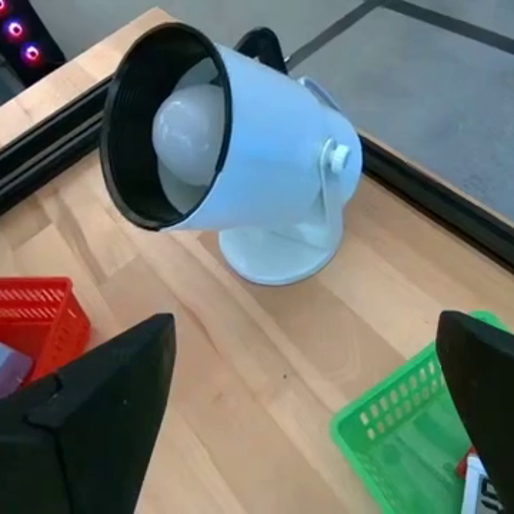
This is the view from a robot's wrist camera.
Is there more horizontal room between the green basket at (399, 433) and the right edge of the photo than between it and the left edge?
No

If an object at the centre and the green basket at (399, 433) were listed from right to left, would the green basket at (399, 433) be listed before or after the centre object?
Before

